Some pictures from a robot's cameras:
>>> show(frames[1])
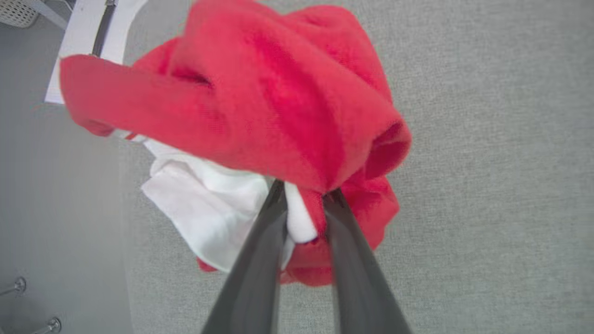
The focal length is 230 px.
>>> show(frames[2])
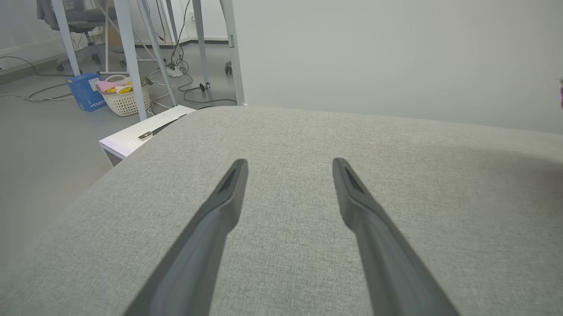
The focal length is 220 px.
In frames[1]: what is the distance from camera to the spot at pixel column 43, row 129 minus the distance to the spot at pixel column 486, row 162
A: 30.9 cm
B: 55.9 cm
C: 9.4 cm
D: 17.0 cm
B
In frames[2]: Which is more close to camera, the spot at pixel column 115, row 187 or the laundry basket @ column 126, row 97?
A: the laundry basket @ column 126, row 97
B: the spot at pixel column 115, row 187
B
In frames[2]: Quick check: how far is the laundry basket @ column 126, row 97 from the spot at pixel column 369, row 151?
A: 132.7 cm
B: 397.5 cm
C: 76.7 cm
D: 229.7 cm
A
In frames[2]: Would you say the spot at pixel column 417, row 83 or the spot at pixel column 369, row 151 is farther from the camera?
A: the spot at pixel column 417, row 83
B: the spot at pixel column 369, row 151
A
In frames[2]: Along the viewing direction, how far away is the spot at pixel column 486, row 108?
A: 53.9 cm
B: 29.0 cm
A
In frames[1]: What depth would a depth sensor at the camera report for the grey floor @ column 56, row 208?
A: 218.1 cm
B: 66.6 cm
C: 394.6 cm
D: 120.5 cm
B
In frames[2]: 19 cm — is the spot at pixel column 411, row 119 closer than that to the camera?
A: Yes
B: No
B
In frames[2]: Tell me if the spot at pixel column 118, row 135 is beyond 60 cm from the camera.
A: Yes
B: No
A
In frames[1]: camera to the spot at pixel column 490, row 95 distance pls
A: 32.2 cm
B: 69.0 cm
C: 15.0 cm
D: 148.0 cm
C
